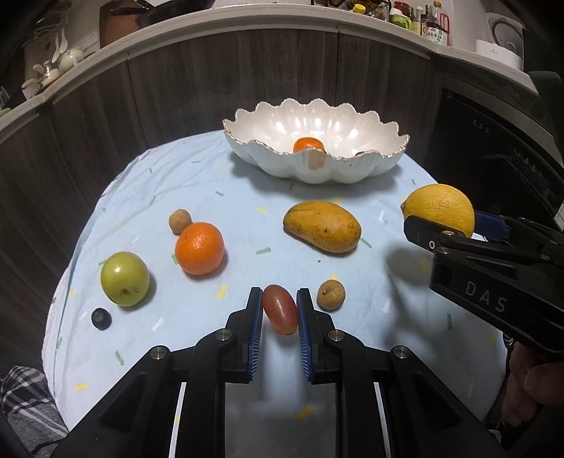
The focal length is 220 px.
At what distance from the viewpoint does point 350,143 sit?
36.0 centimetres

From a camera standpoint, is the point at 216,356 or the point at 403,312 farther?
the point at 403,312

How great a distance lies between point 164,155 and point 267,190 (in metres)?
0.258

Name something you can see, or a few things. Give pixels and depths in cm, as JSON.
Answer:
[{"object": "small red oval grape", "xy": [279, 313], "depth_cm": 11.1}]

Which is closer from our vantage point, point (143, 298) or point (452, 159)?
point (143, 298)

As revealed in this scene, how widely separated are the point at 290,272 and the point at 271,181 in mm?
147

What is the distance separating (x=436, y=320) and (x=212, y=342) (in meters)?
0.176

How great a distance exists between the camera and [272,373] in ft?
0.418

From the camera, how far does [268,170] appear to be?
0.829 feet

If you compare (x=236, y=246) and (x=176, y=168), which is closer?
(x=236, y=246)

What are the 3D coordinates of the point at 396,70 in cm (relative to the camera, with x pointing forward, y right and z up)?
(45.1, 36.9, 53.4)

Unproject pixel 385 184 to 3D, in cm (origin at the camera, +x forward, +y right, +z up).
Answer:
(27.5, 15.0, 7.8)

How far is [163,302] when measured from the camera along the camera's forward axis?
165 mm

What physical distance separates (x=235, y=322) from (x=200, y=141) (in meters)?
0.423

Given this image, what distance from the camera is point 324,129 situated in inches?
15.14

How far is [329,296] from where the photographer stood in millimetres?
151

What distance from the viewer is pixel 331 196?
26.0cm

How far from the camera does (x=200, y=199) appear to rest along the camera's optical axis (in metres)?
0.265
